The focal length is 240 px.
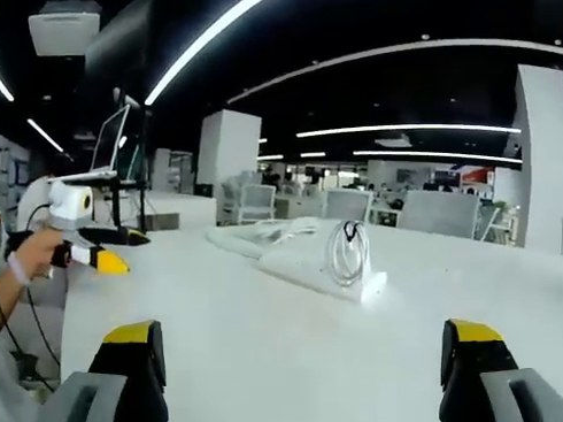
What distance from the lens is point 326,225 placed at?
3.234 feet

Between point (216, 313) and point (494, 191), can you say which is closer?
point (216, 313)

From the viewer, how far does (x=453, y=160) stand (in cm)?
369.0

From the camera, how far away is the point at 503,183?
2884 mm

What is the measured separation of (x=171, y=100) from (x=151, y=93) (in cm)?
97.3

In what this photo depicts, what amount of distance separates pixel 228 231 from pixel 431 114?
4.435 meters

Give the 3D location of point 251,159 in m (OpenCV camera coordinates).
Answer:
(-0.751, -1.259, 5.798)

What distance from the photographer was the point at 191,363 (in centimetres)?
16.7

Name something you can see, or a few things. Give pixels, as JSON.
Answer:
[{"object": "coiled cord", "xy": [345, 253]}]

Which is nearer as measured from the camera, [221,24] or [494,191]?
[221,24]

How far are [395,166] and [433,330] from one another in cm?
477.8

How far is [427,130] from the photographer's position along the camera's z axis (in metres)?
3.882

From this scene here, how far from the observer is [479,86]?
219.4cm

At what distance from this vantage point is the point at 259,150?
6.127 meters

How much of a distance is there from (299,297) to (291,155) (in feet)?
18.200

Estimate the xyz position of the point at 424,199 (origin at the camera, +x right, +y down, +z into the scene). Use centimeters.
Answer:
(82.1, -7.3, 122.5)

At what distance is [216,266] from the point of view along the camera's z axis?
0.426 metres

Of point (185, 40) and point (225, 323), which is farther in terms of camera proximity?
point (185, 40)
